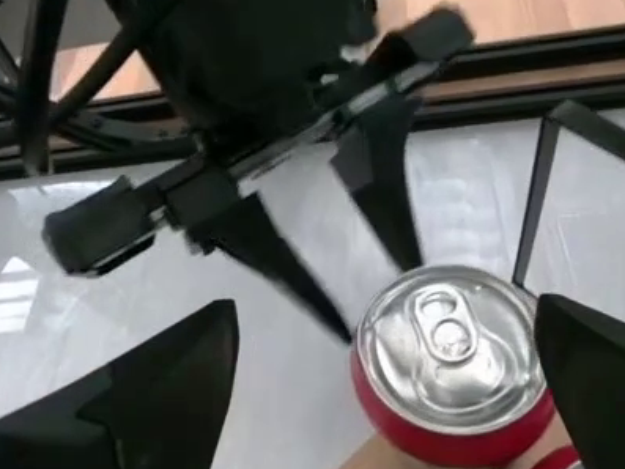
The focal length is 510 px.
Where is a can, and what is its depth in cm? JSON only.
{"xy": [449, 378], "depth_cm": 14.4}
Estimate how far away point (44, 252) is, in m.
0.43
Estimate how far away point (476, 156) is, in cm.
38.8
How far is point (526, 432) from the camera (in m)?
0.14
